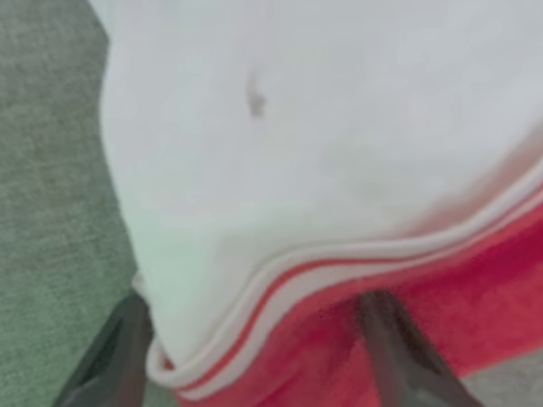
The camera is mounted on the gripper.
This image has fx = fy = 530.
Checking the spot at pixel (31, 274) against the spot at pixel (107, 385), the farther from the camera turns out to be the spot at pixel (31, 274).
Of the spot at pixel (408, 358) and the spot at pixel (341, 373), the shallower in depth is the spot at pixel (408, 358).
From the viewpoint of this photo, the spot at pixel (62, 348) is 10 centimetres away.
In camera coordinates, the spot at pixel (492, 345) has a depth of 11 centimetres.
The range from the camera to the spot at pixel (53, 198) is 10 centimetres.
